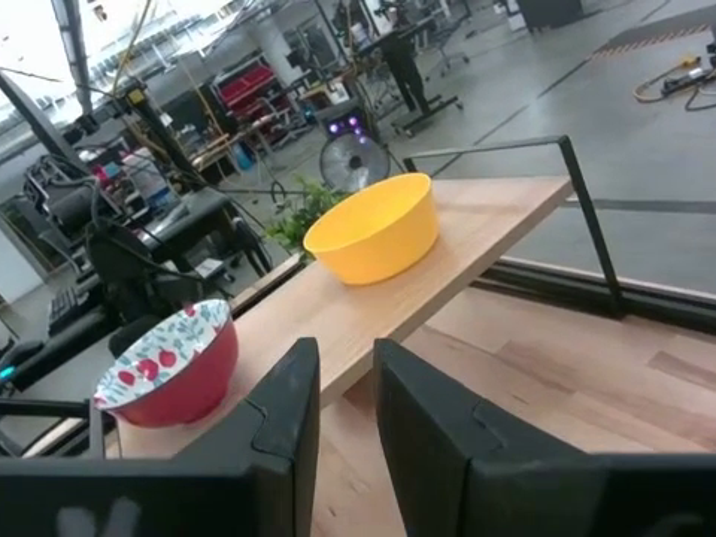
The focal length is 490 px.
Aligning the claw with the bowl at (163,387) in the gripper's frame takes 9.8 centimeters to the left and 12.3 centimeters down.
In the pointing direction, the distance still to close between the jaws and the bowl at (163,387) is 16.9 centimeters.
